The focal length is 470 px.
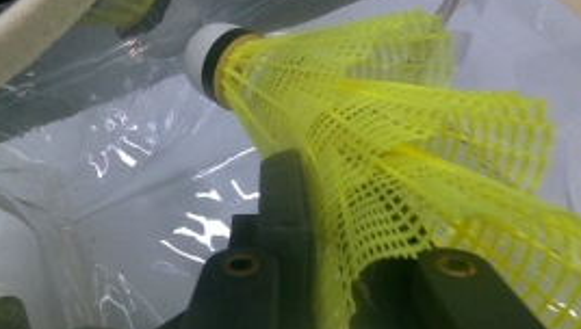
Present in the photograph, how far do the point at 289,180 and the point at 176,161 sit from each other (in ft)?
0.664

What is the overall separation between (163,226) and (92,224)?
40mm

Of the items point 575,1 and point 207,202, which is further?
point 575,1

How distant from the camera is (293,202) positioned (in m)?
0.082

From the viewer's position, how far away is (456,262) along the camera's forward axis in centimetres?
7.2

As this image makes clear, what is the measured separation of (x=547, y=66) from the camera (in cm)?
33.3

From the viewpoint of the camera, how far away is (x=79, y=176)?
0.274m

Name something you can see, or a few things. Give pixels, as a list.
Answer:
- shuttlecock [382,137]

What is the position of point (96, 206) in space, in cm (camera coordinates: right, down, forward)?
(-11.0, 2.4, 26.4)

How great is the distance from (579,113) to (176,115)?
10.35 inches

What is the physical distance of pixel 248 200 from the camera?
0.884ft

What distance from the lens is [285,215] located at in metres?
0.079

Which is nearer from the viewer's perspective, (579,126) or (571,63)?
(579,126)

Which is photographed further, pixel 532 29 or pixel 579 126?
pixel 532 29

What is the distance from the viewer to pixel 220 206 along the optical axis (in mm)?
267

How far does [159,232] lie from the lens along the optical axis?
25.8 cm

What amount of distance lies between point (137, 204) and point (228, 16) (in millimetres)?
170

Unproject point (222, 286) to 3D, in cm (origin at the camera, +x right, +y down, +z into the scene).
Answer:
(-0.9, 1.7, 6.4)
